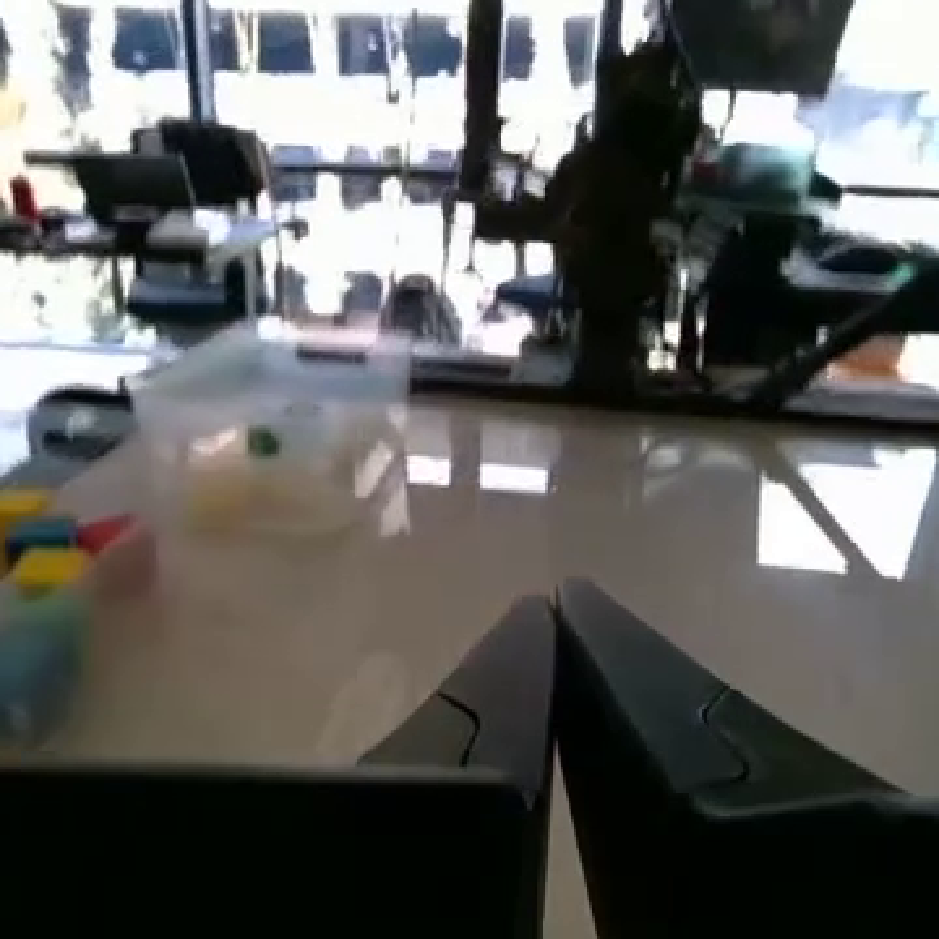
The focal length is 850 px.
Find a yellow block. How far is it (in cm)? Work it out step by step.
Position in the image: (53, 569)
Opposite edges: (11, 572), (84, 572)
Apparent size = 84 − 11 = 73 px
Physical size ≈ 3.5 cm
Depth = focal length × physical size ÷ apparent size = 850 × 3.5 ÷ 73 = 40.8 cm
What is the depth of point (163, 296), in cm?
288.5
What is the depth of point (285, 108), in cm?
342.1
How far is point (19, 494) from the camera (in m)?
0.47
